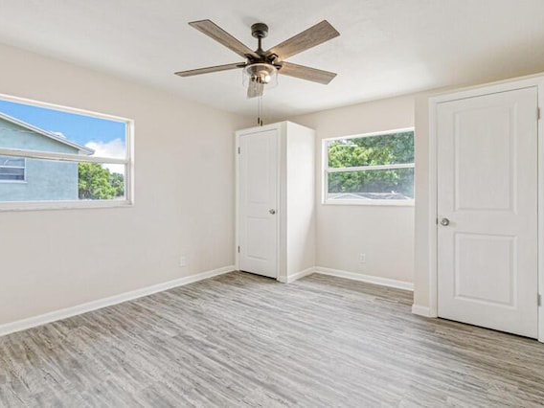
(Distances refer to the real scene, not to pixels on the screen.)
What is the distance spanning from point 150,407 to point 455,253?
2.75 meters

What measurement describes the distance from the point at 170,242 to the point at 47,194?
56.3 inches

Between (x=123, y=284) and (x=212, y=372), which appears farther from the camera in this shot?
(x=123, y=284)

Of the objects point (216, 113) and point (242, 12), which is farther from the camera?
point (216, 113)

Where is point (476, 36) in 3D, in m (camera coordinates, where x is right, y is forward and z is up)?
(1.66, 2.42, 1.36)

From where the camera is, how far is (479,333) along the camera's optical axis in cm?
258

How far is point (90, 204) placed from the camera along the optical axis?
3.18 meters

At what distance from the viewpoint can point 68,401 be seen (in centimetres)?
177

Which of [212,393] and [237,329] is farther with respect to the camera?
[237,329]

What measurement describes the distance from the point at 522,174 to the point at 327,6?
2.09m

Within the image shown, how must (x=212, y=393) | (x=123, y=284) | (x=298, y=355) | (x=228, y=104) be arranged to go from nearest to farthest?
(x=212, y=393) < (x=298, y=355) < (x=123, y=284) < (x=228, y=104)

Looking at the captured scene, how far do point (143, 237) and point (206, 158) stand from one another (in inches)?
55.6

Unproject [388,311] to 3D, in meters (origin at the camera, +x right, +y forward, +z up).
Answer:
(1.20, 3.08, -1.11)

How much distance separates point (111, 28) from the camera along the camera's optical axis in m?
2.33

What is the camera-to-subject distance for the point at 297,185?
14.2ft

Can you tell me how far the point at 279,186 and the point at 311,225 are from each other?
878 millimetres

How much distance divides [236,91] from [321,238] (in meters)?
2.46

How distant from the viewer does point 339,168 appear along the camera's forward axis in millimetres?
4505

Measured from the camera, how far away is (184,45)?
2.58 m

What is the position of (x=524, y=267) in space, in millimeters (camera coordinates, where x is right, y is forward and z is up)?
(2121, 2502, -535)

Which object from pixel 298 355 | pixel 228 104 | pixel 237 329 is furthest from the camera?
pixel 228 104

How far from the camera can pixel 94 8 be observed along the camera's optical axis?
2.09m

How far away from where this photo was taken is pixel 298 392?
6.06 feet
